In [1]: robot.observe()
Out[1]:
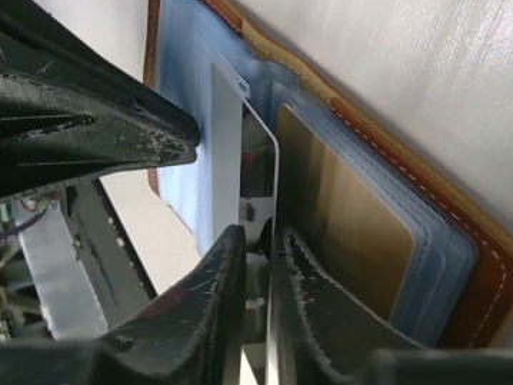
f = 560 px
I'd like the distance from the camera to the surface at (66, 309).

Approx. 67 centimetres.

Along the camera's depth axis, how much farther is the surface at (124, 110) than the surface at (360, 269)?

Approx. 5 centimetres.

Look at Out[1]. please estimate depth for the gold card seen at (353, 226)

Approx. 13 centimetres.

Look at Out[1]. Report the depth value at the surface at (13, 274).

Approx. 331 centimetres.

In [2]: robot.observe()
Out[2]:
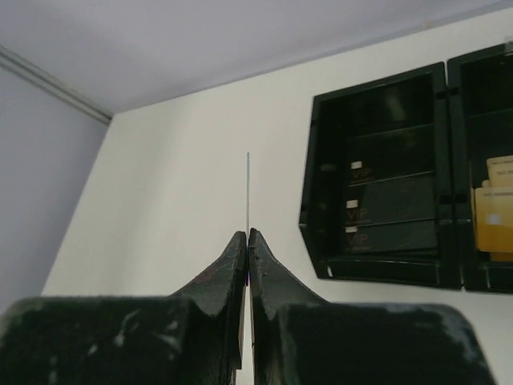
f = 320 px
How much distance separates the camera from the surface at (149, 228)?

Approx. 54 centimetres.

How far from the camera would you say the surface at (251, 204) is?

Approx. 43 centimetres.

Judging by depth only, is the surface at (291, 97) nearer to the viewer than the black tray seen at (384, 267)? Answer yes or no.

No.

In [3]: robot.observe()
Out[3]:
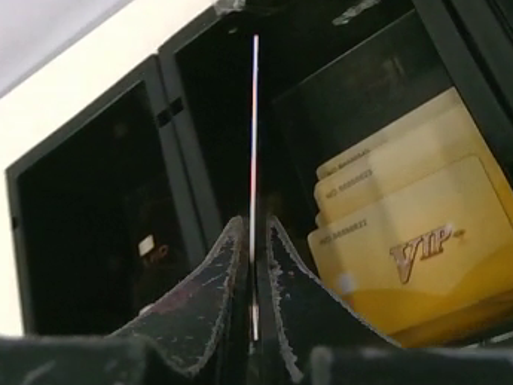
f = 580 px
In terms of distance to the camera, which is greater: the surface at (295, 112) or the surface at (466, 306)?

The surface at (295, 112).

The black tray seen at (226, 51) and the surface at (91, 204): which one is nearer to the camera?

The black tray seen at (226, 51).

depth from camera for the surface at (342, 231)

Approx. 27 centimetres.

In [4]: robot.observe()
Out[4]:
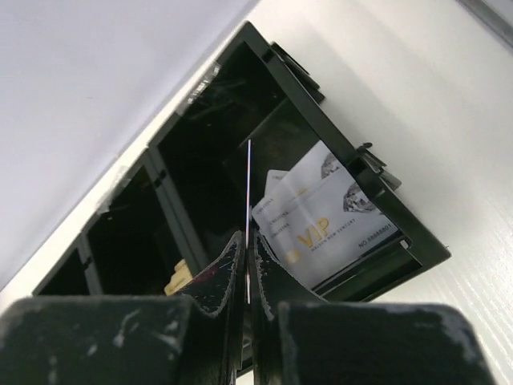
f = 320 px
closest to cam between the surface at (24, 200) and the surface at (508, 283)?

The surface at (508, 283).

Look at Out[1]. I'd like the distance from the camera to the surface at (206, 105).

Approx. 18 centimetres.

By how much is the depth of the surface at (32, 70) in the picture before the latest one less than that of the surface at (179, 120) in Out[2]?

13 centimetres.

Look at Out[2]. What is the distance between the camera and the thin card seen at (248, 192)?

Approx. 43 centimetres.

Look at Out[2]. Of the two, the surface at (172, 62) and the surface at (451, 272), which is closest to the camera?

The surface at (451, 272).

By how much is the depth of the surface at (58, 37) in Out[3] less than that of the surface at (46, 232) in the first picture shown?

19 centimetres.

